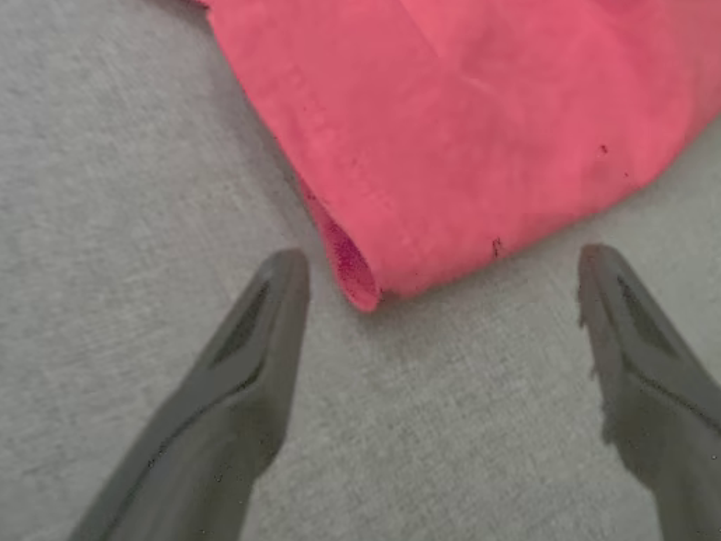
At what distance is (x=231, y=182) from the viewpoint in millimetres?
177

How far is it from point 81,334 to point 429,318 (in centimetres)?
8.0

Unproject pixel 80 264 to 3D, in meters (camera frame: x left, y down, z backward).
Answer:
(0.059, -0.002, -0.153)

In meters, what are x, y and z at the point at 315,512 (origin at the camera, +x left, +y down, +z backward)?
(0.009, 0.049, -0.147)

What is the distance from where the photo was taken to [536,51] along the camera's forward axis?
0.772 ft

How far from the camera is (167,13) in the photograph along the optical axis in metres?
0.203

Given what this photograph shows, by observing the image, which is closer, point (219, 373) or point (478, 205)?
point (219, 373)

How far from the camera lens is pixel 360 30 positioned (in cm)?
18.6

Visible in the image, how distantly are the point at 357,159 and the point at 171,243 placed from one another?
0.048 metres

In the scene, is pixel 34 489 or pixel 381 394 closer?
pixel 34 489

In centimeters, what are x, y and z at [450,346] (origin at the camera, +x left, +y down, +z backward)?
(-2.3, 1.9, -17.5)

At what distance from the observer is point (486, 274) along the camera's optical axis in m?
0.190

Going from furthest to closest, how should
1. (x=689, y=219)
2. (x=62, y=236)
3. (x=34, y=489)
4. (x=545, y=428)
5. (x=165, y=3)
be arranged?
1. (x=689, y=219)
2. (x=165, y=3)
3. (x=545, y=428)
4. (x=62, y=236)
5. (x=34, y=489)

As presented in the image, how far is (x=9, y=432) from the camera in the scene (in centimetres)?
13.4

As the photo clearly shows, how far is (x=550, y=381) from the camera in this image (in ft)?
0.598

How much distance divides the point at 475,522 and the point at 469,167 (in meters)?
0.089

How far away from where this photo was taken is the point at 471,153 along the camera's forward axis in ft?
0.611

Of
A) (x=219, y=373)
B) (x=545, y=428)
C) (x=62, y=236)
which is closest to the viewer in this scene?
(x=219, y=373)

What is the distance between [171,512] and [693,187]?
9.37 inches

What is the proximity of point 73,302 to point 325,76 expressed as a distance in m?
0.081

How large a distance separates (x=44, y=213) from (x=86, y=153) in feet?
0.064

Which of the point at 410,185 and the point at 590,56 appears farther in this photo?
the point at 590,56

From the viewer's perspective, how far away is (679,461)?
0.235ft
